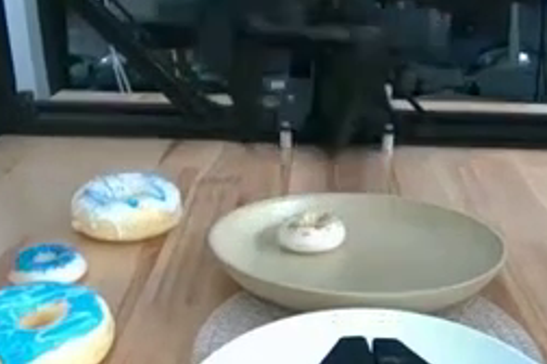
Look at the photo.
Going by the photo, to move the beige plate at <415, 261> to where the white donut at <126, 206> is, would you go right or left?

left

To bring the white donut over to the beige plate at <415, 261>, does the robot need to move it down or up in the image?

down

